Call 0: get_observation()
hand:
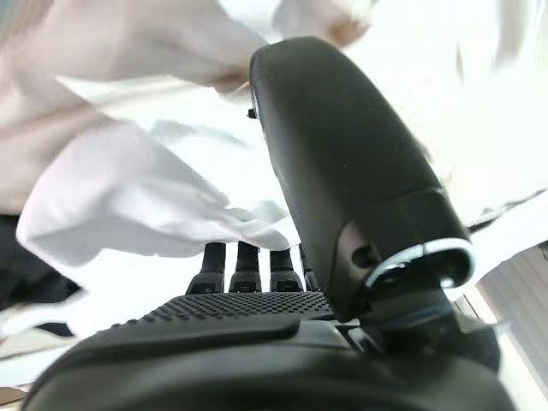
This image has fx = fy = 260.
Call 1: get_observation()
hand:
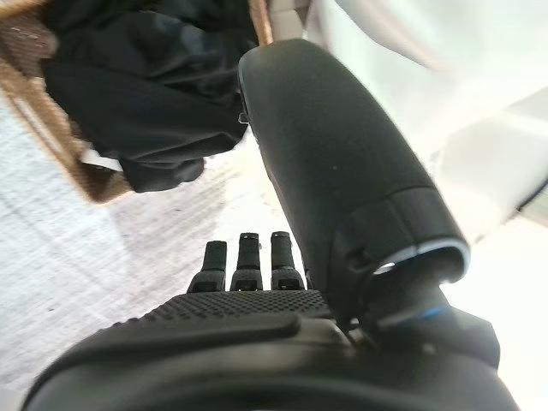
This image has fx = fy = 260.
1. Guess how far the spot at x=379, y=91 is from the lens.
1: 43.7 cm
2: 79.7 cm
1
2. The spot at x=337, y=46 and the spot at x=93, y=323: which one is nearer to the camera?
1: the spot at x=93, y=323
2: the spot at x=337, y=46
2
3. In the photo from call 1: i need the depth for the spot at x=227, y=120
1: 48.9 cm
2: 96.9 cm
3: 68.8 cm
1
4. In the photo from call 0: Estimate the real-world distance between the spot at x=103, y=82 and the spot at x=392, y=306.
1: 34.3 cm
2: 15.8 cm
2
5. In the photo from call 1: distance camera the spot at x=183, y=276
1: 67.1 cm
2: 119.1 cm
2
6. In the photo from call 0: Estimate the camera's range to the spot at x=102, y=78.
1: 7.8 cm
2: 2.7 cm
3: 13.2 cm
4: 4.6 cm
3
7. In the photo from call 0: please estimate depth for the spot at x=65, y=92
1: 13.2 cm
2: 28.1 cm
1
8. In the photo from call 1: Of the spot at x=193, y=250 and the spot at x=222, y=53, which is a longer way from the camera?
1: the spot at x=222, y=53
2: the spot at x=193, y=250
2
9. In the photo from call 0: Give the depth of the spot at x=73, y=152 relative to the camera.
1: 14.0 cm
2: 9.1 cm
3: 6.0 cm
1
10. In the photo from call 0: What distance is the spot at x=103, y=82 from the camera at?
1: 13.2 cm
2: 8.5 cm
1
